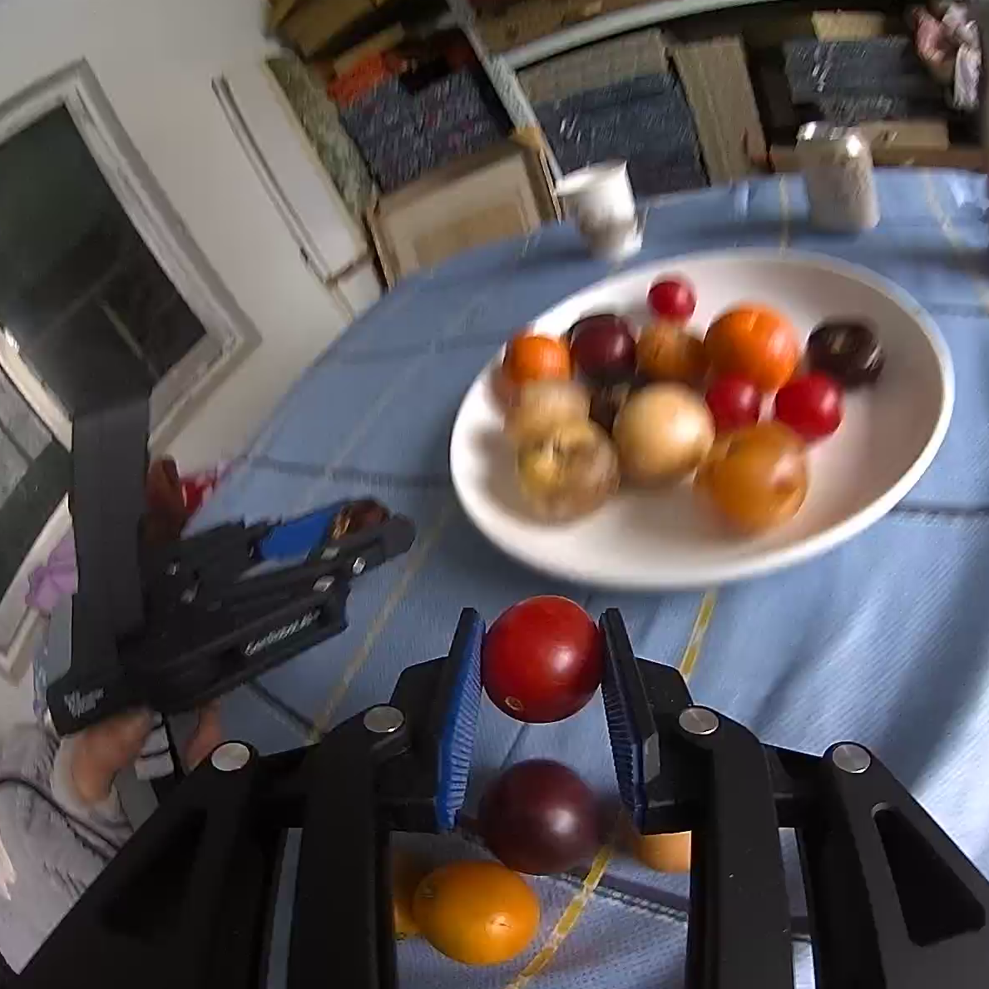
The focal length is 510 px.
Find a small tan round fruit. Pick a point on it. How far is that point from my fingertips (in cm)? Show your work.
Where the fingertips would meet: pixel (547, 636), depth ≈ 12.9 cm
Small tan round fruit: pixel (662, 428), depth ≈ 21.0 cm
Forward = object depth − fingertip depth = 21.0 − 12.9 = 8.1 cm
Right of the fingertips ≈ 4.9 cm
Down from the fingertips ≈ -6.4 cm
Straight-line distance = √(forward² + right² + down²) = √(8.1² + 4.9² + (-6.4)²) = 11.4 cm
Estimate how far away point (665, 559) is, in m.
0.193
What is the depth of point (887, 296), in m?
0.214
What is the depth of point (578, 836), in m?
0.127
